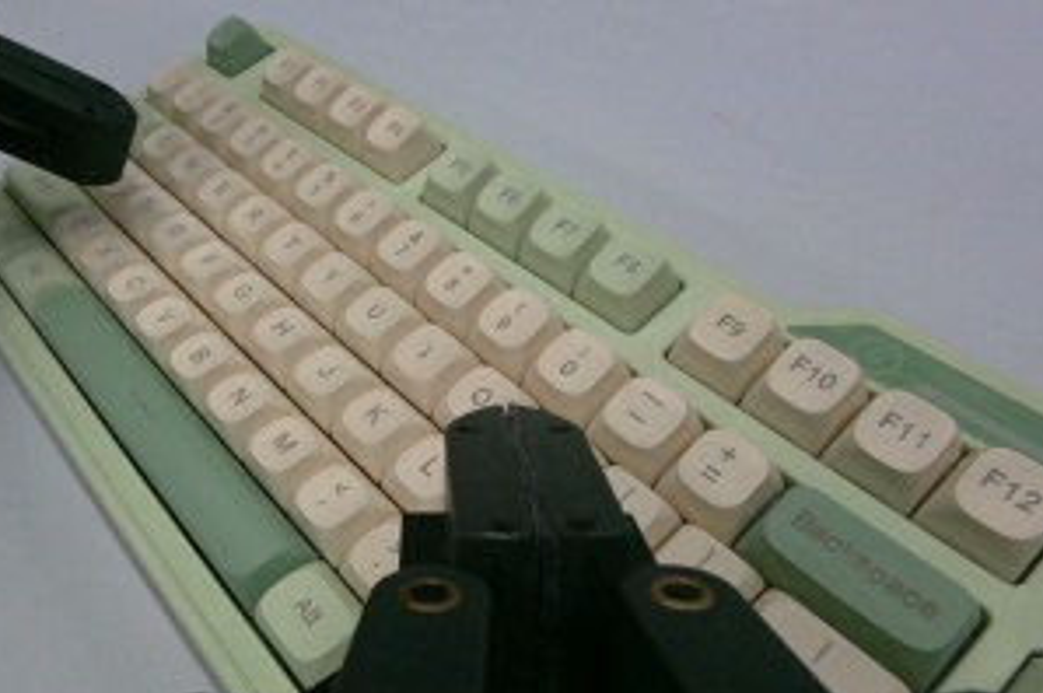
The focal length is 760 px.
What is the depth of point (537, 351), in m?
0.17
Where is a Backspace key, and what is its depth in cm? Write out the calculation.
Position in the image: (862, 561)
Edge pixels: (832, 622), (891, 544)
Size in pixels = √((891 − 832)² + (622 − 544)²) = 98 px
Real size ≈ 1.7 cm
Depth = focal length × real size / size in pixels = 760 × 1.7 / 98 = 13.2 cm
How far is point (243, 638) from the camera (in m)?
0.15
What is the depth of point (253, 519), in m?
0.16
